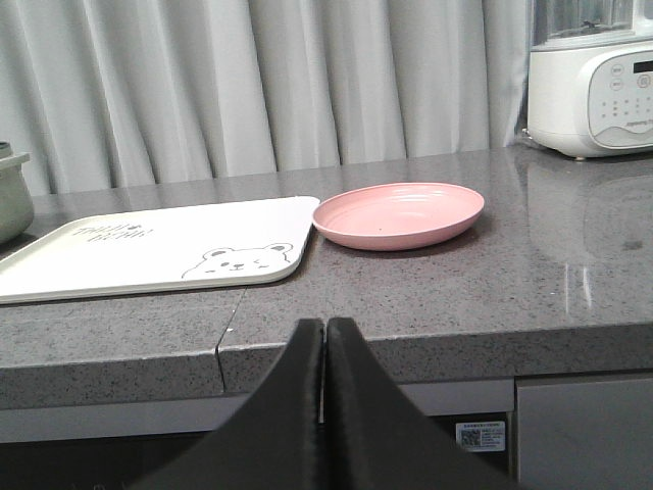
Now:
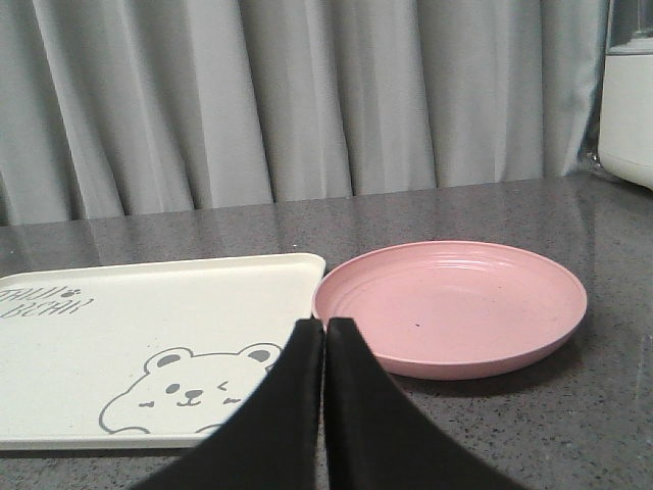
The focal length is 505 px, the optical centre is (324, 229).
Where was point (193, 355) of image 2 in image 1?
[234, 250]
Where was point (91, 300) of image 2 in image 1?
[151, 230]
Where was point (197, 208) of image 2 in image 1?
[215, 177]
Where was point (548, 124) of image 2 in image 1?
[492, 106]
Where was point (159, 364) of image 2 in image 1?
[212, 255]
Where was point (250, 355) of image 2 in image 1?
[272, 248]
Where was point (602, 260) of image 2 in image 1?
[511, 194]
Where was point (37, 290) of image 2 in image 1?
[107, 227]
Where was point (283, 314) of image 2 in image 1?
[291, 229]
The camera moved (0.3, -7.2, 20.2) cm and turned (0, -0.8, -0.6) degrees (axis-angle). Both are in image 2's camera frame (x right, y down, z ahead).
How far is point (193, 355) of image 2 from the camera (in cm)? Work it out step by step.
Same point in image 1: (234, 250)
Lens distortion: small
With the camera's turn undone = (234, 250) rotated by (0, 0.8, 0.6) degrees = (241, 249)
Disparity in y = 249 - 355 = -106 px
Pixels from centre = 249 - 229 = 20 px
Depth = (focal length * move down - pixels from centre * move ahead) / disparity = (505 * (-7.2) - 20 * 20.2) / (-106) = (-3636 - 404) / (-106) = -4040 / (-106) = 38.1 cm
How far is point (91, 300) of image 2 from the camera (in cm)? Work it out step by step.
Same point in image 1: (151, 230)
Lens distortion: small
With the camera's turn undone = (151, 230) rotated by (0, 0.8, 0.6) degrees = (159, 228)
Disparity in y = 228 - 300 = -72 px
Pixels from centre = 228 - 229 = -1 px
Depth = (focal length * move down - pixels from centre * move ahead) / disparity = (505 * (-7.2) - (-1) * 20.2) / (-72) = (-3636 - (-20.2)) / (-72) = -3615.8 / (-72) = 50.2 cm
